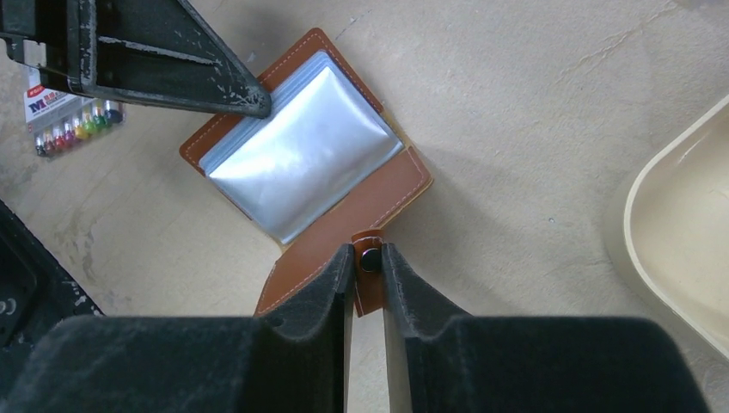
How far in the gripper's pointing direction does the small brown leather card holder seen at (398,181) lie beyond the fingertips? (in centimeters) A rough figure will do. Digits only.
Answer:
5
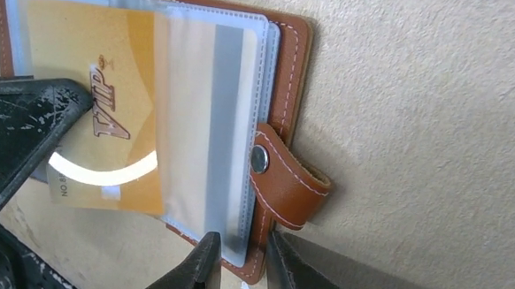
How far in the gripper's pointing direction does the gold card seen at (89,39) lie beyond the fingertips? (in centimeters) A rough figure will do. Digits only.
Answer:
6
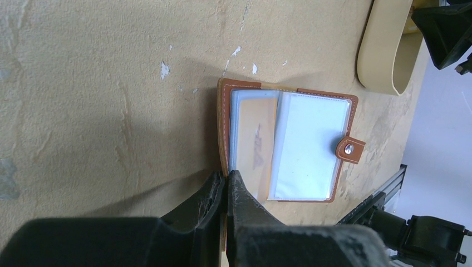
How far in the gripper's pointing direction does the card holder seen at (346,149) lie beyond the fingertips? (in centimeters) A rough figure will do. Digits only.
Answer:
4
